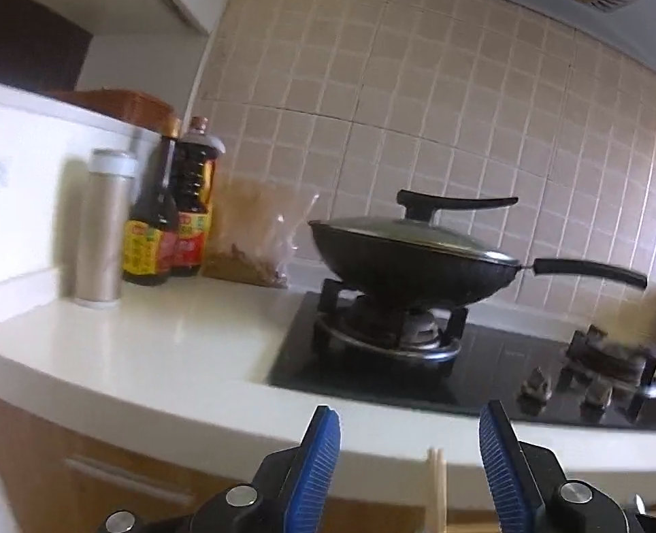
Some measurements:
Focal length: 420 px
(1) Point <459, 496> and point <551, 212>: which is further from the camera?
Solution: point <551, 212>
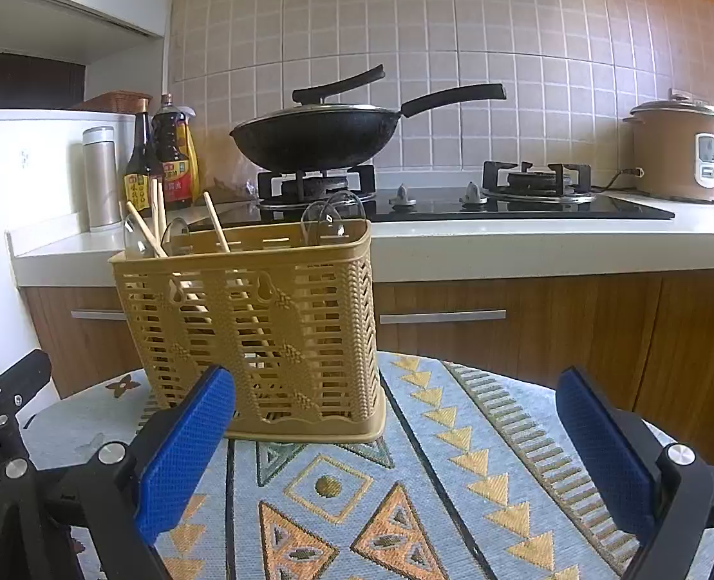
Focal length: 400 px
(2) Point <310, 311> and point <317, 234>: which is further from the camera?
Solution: point <317, 234>
